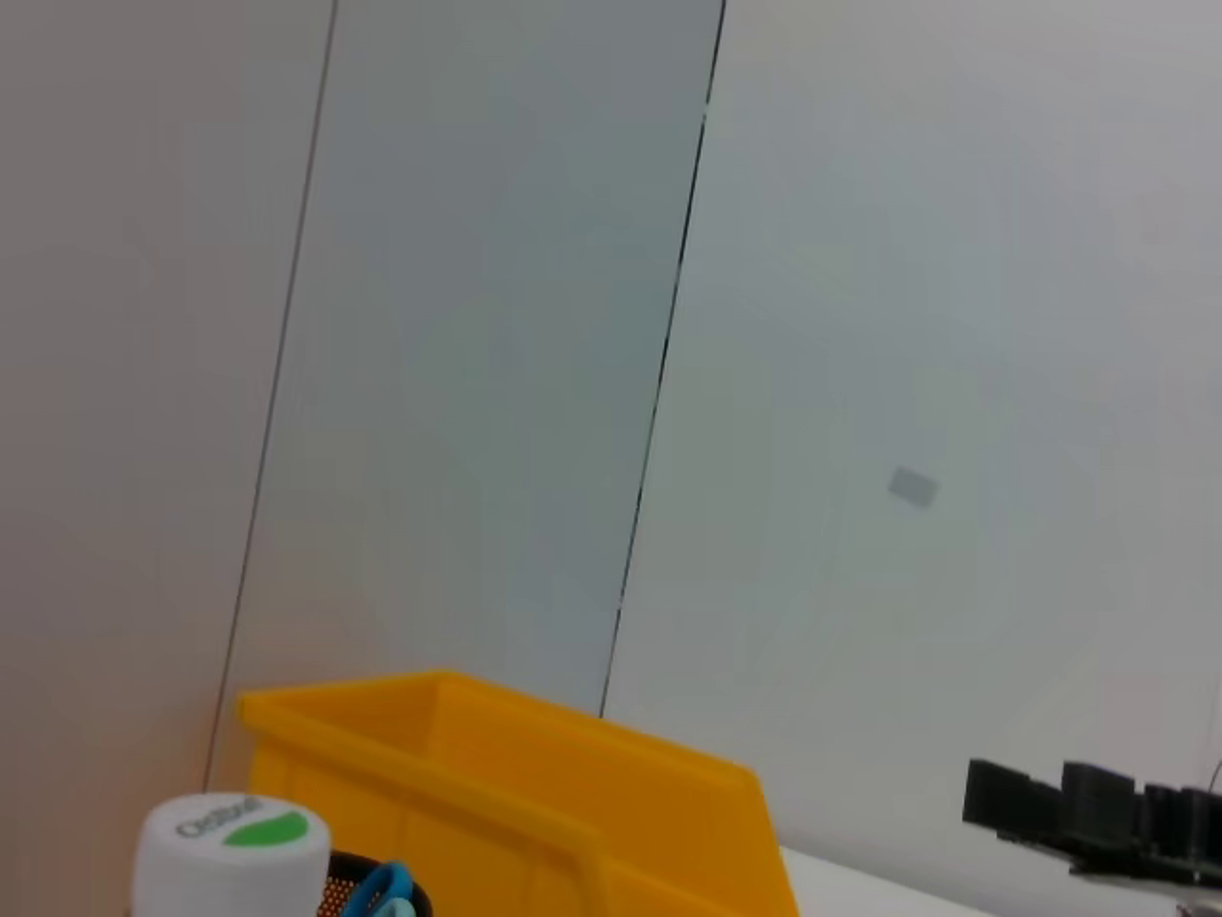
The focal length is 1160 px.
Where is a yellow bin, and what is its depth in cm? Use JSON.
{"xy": [524, 807], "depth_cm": 42.2}
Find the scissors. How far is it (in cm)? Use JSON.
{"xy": [388, 883], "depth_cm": 36.9}
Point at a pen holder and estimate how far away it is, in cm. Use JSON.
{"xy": [346, 874], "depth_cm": 38.8}
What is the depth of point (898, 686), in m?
0.81
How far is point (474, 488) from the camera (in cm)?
67.7
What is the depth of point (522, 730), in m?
0.57
